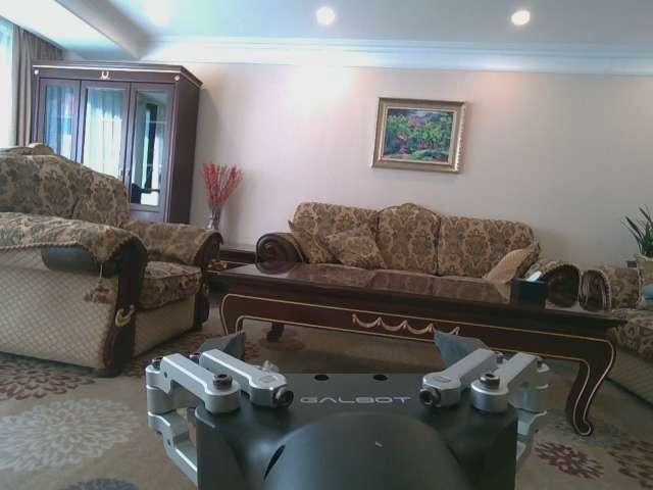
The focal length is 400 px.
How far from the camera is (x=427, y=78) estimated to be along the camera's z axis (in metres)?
3.664

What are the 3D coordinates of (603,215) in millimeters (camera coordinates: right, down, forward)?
(2454, -278, 3447)

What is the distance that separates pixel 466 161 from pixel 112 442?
340.0 centimetres

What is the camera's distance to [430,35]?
137.61 inches

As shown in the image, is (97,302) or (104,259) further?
(97,302)

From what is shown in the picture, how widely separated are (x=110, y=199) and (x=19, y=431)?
1.551 metres

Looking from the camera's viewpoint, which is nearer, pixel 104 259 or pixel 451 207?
pixel 104 259

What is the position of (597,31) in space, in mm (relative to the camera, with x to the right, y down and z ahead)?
(2222, -1746, 3193)

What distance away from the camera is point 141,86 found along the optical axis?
3650 mm

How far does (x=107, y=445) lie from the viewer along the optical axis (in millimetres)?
1256

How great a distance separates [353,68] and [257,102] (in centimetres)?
97.9

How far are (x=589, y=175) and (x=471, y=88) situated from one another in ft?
4.193

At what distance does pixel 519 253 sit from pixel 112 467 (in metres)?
2.815

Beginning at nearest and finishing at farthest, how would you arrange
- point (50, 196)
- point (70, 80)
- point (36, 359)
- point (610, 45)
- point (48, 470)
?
1. point (48, 470)
2. point (36, 359)
3. point (50, 196)
4. point (610, 45)
5. point (70, 80)

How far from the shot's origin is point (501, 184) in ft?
11.789

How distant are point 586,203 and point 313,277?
9.429ft

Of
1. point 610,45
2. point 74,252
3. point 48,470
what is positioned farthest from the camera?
point 610,45

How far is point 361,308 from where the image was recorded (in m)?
1.746

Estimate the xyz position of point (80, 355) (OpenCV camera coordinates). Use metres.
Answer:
(-1.038, 0.465, 1.706)

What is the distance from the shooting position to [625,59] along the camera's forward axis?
134.22 inches

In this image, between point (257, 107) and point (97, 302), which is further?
point (257, 107)

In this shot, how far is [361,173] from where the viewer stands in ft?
12.453

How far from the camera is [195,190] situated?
4060mm
